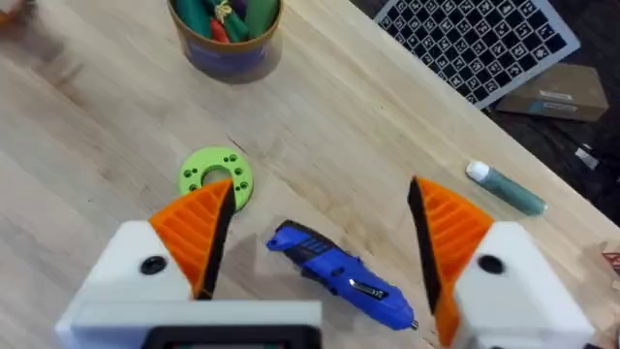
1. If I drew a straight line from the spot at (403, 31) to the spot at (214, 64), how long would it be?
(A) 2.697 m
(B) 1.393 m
(B) 1.393 m
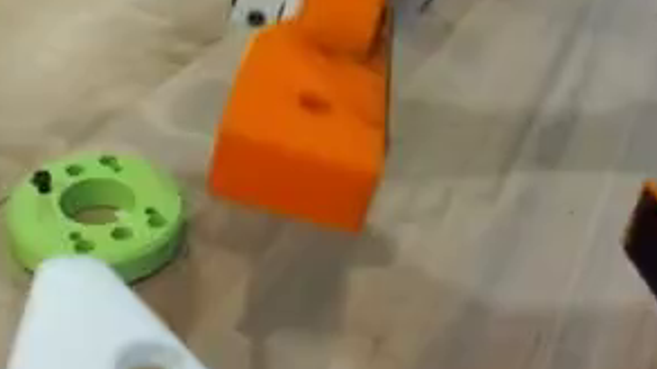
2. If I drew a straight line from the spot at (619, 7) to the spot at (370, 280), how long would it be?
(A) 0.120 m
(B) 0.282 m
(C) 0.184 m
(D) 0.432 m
(D) 0.432 m
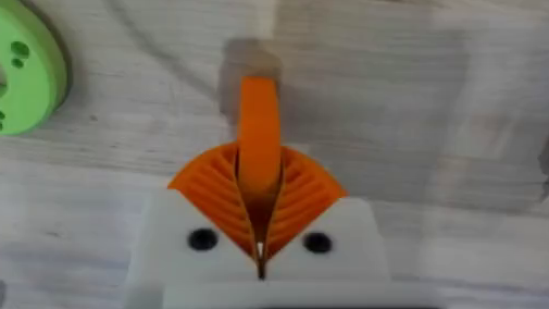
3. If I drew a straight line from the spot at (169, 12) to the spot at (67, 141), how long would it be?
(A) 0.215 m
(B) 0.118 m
(B) 0.118 m
